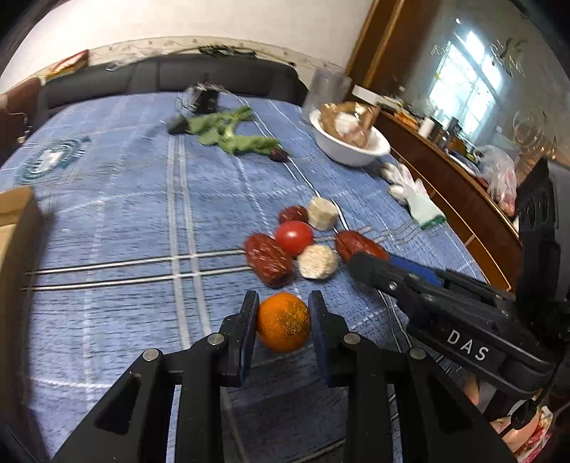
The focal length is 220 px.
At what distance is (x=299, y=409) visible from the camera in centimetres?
10.0

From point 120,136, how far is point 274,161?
0.819 feet

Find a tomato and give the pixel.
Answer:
(294, 237)

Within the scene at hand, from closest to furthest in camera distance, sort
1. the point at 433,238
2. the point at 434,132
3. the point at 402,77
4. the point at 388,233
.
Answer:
the point at 388,233
the point at 433,238
the point at 434,132
the point at 402,77

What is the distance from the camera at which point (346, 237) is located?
0.620 feet

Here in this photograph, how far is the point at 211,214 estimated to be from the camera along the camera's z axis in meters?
0.184

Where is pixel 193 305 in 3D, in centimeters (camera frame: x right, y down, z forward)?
(-5.9, 4.3, 12.9)

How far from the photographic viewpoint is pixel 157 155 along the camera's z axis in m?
0.225

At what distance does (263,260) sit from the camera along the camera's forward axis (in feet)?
0.481

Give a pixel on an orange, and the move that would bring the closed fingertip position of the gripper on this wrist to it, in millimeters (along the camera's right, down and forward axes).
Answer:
(283, 321), offset (0, 5, -28)

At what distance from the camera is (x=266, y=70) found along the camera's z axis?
972mm

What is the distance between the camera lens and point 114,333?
0.316 ft

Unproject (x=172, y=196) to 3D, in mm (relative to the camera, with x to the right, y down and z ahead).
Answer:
(-105, -41, 185)

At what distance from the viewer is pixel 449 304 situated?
0.221 feet

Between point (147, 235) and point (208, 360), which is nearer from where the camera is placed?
point (208, 360)

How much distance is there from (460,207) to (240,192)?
2.080ft

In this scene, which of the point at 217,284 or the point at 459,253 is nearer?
the point at 217,284

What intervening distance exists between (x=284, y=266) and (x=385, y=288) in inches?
2.67

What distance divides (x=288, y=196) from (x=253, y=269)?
10.9cm
